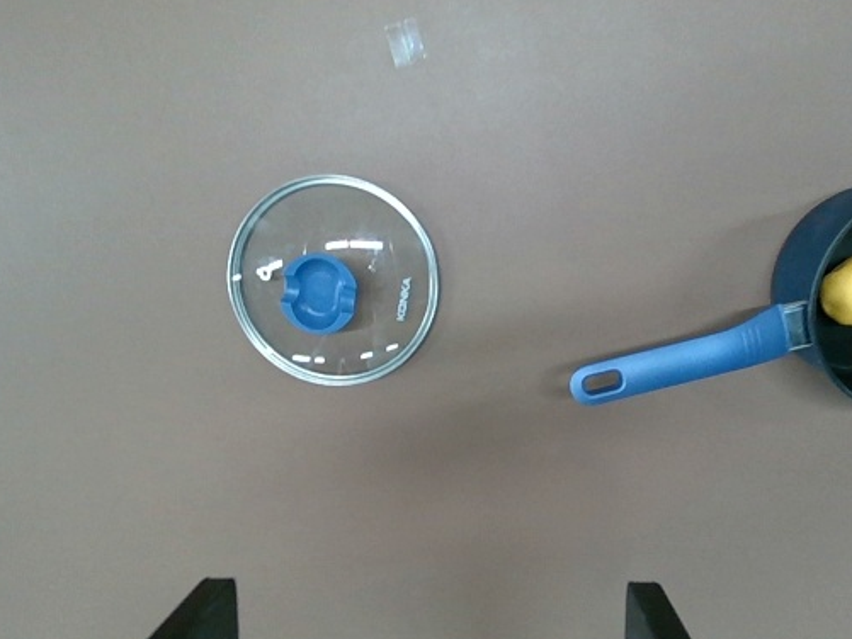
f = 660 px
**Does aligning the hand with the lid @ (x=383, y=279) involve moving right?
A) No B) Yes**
A

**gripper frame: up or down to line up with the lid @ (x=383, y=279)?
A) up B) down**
A

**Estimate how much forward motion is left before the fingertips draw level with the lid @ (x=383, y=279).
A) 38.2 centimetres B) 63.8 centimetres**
A

